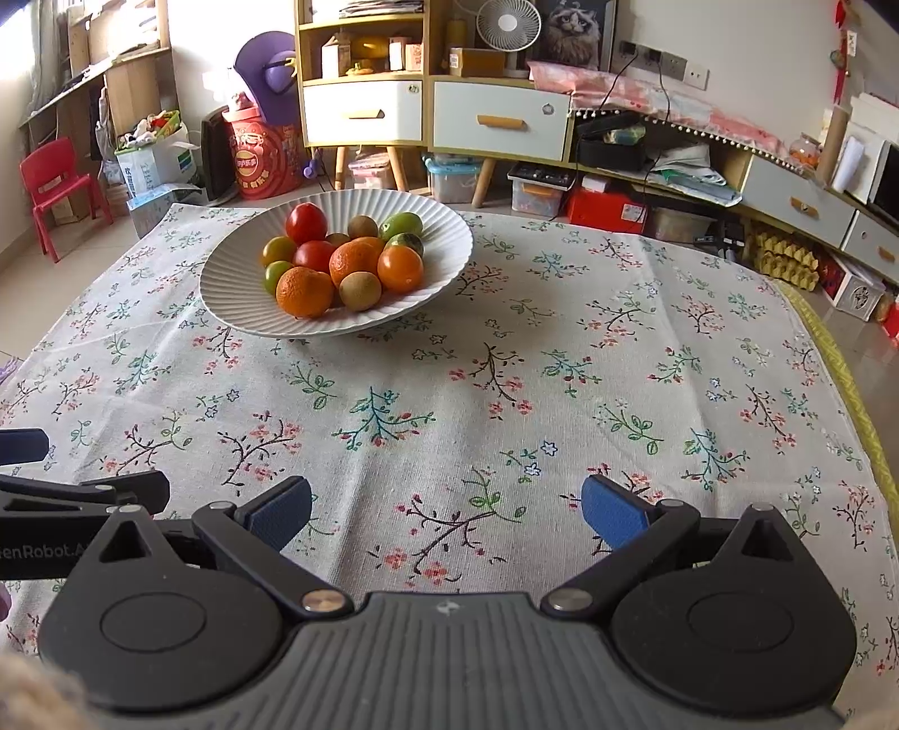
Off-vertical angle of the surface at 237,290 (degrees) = 62
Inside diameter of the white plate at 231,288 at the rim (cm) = 19.4
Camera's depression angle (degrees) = 45
